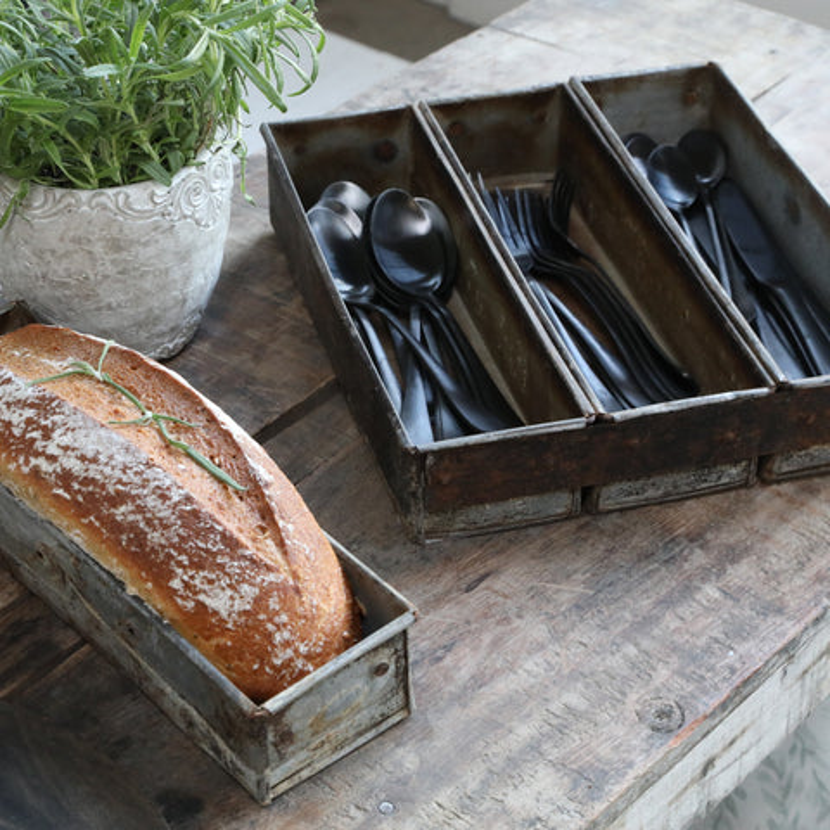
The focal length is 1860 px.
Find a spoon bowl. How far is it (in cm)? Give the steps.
Location: (405, 246)
Opposite edges: (384, 191), (422, 298)
Apparent size = √((422 - 384)² + (298 - 191)²) = 114 px
Real size ≈ 6.8 cm
Depth = focal length · real size / apparent size = 1860 · 6.8 / 114 = 110.9 cm
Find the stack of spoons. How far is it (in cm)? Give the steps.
Location: (408, 306)
Opposite edges: (350, 182), (464, 434)
Apparent size = √((464 - 350)² + (434 - 182)²) = 277 px
Real size ≈ 16.5 cm
Depth = focal length · real size / apparent size = 1860 · 16.5 / 277 = 110.8 cm
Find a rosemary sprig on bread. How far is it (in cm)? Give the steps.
Location: (142, 414)
Opposite edges: (70, 362), (246, 488)
Apparent size = √((246 - 70)² + (488 - 362)²) = 216 px
Real size ≈ 10.5 cm
Depth = focal length · real size / apparent size = 1860 · 10.5 / 216 = 90.4 cm
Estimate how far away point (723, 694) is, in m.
0.91
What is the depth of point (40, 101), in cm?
91.2
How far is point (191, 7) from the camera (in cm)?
95.1
